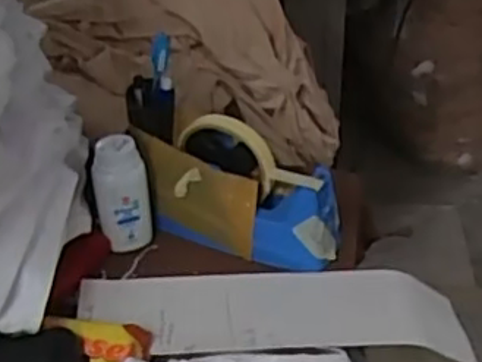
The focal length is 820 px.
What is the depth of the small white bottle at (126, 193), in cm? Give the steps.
Endpoints: (112, 134), (129, 252)
Actual size ≈ 10.0 cm
Size in the image = √((129 − 112)² + (252 − 134)²) = 119 px
Distance from the camera = focal length × actual size ÷ size in the image = 820 × 10.0 ÷ 119 = 68.9 cm
